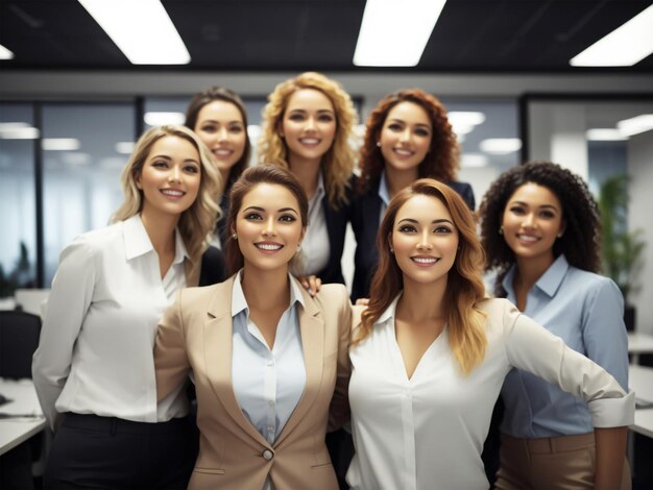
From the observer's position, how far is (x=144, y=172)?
82.7 inches

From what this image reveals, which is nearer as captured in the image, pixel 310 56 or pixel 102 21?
pixel 102 21

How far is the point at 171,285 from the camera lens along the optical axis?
2.11m

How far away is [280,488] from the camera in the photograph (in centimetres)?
174

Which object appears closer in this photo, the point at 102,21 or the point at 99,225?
the point at 102,21

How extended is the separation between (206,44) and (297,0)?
1.34m

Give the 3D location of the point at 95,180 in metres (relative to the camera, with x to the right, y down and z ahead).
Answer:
(-2.84, -0.79, 6.93)

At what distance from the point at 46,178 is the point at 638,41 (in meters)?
6.52

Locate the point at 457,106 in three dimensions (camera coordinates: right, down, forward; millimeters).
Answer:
(1565, -1653, 6738)

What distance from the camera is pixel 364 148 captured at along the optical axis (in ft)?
9.03

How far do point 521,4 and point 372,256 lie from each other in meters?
3.30

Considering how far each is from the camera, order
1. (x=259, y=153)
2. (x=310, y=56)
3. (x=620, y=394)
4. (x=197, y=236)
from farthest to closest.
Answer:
(x=310, y=56) → (x=259, y=153) → (x=197, y=236) → (x=620, y=394)

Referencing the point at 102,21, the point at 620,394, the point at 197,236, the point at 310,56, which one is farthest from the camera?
the point at 310,56

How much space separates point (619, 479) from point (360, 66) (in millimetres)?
5164

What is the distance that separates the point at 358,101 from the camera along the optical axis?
641 cm

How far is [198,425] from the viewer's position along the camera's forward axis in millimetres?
1828

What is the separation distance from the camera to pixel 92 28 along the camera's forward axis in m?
5.05

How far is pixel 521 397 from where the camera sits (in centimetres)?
206

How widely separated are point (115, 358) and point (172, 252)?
1.48ft

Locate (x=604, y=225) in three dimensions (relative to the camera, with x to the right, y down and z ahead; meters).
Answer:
(3.32, -0.23, 6.73)

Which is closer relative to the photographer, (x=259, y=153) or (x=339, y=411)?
(x=339, y=411)

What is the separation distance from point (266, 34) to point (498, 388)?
14.5ft

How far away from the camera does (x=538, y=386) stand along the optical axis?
2.03 meters
